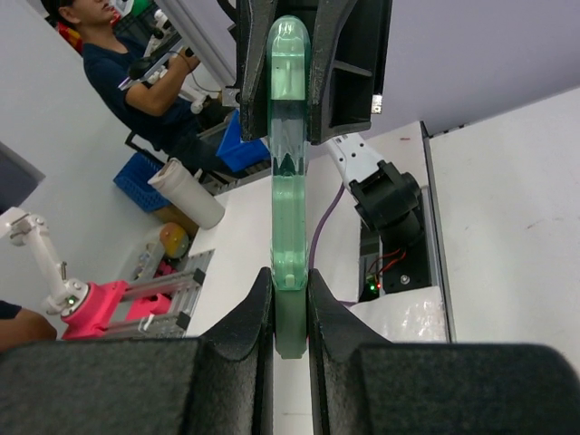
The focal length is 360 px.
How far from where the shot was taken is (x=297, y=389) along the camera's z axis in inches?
20.13

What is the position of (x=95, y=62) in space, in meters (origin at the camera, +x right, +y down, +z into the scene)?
(-0.767, -0.609, 1.340)

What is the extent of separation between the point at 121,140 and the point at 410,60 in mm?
2353

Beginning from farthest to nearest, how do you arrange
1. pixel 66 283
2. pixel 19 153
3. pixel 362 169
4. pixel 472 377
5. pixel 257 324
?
1. pixel 19 153
2. pixel 66 283
3. pixel 362 169
4. pixel 257 324
5. pixel 472 377

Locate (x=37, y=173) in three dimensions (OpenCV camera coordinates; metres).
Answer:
(-1.473, -0.281, 1.999)

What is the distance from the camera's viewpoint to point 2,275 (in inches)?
70.84

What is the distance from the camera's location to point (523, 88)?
0.645 metres

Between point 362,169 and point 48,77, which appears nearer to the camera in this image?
point 362,169

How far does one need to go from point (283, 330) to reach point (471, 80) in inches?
27.19

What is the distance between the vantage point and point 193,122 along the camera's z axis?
153.5 cm

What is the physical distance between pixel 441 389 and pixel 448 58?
71.9 cm

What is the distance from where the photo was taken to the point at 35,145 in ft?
6.654

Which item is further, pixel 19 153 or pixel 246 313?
pixel 19 153

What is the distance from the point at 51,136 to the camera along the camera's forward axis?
210.5cm

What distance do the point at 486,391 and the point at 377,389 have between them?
10 millimetres

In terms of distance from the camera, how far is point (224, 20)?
63.3cm

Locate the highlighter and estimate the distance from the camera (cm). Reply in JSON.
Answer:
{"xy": [290, 172], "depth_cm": 11.0}

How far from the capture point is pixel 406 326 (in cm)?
48.0
